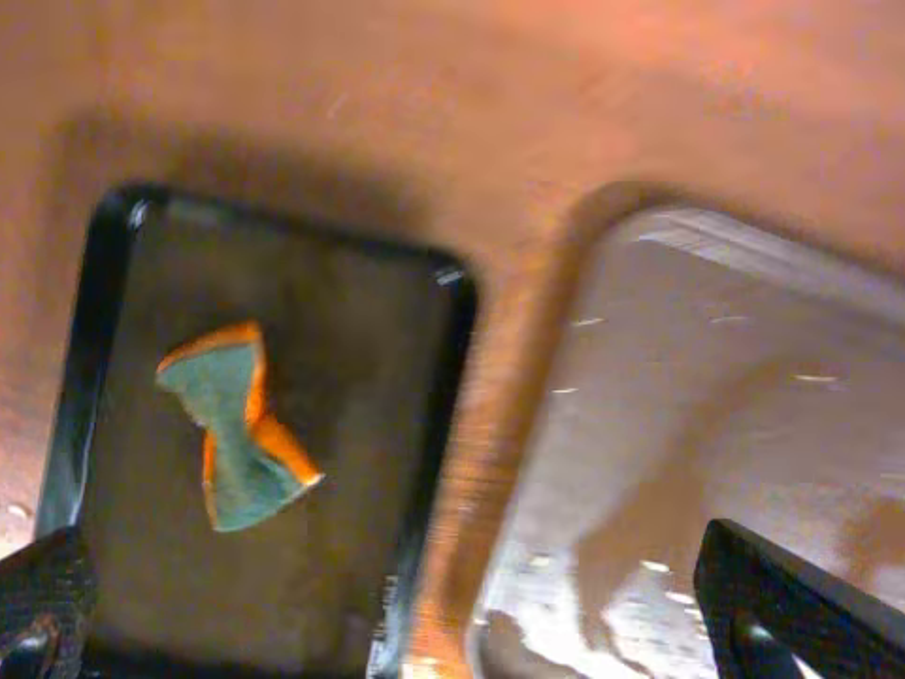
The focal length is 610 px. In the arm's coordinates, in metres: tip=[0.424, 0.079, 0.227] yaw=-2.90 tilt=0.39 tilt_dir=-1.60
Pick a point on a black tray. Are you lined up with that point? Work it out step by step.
Black tray: pixel (342, 340)
Spot straight below the gripper: (349, 368)
Gap right in the picture ≈ -0.004 m
Gap up in the picture ≈ 0.016 m
Picture right, in the arm's axes = (cos(yaw), sin(yaw)) = (cos(-2.90), sin(-2.90)) = (-0.971, -0.239)
Picture up, in the arm's axes = (-sin(yaw), cos(yaw)) = (0.239, -0.971)
Move = gap right × picture right + gap up × picture up = -0.004 × (-0.971, -0.239) + 0.016 × (0.239, -0.971) = (0.008, -0.015) m
Target = tip + move = (0.424, 0.079) + (0.008, -0.015) = (0.432, 0.064) m
Distance to move = √(0.008² + (-0.015)²) = 0.017 m
Lined up (within 0.02 m)? 0.017 < 0.02, so yes
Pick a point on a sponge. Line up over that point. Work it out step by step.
Sponge: pixel (238, 453)
Spot straight below the gripper: (349, 368)
Gap right in the picture ≈ -0.056 m
Gap up in the picture ≈ -0.039 m
Picture right, in the arm's axes = (cos(yaw), sin(yaw)) = (cos(-2.90), sin(-2.90)) = (-0.971, -0.239)
Picture up, in the arm's axes = (-sin(yaw), cos(yaw)) = (0.239, -0.971)
Move = gap right × picture right + gap up × picture up = -0.056 × (-0.971, -0.239) + (-0.039) × (0.239, -0.971) = (0.045, 0.051) m
Target = tip + move = (0.424, 0.079) + (0.045, 0.051) = (0.469, 0.130) m
Distance to move = √(0.045² + 0.051²) = 0.068 m
Lined up before moving (within 0.02 m)? 0.068 ≥ 0.02, so no
